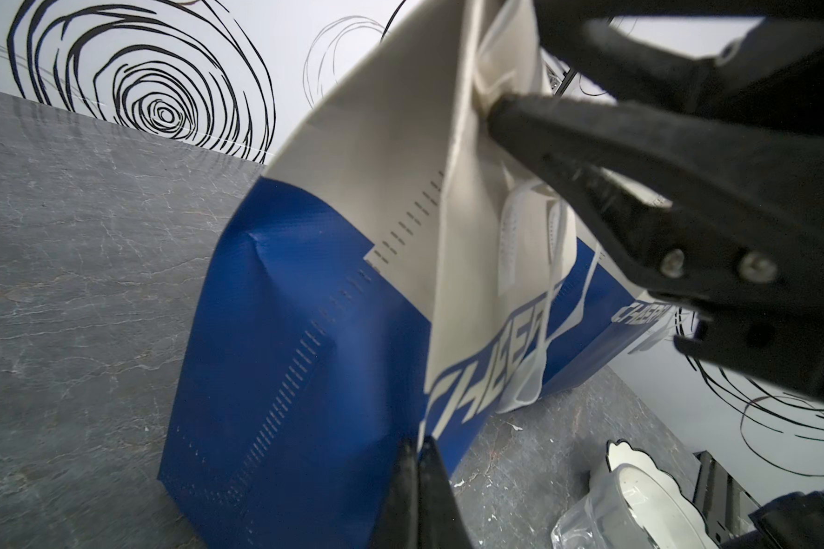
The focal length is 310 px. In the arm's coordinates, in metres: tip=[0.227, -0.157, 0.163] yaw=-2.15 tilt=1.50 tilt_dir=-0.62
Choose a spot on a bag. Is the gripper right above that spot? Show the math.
Bag: at (392, 228)
Going straight down, the gripper lands at: (380, 486)
Error right in the picture ~ -0.034 m (as if seen from straight overhead; perspective puts the point's pixel right of the landing spot)
Error up in the picture ~ 0.030 m
Picture right, in the arm's axes = (cos(yaw), sin(yaw)) = (cos(-2.15), sin(-2.15)) = (-0.547, -0.837)
Picture up, in the arm's axes = (-sin(yaw), cos(yaw)) = (0.837, -0.547)
Move = error right * picture right + error up * picture up = -0.034 * (-0.547, -0.837) + 0.030 * (0.837, -0.547) = (0.044, 0.012) m
New position = tip + move = (0.227, -0.157) + (0.044, 0.012) = (0.271, -0.145) m
Length of the move = sqrt(0.044**2 + 0.012**2) = 0.046 m
Lined up (within 0.02 m)? 0.046 >= 0.02, so no
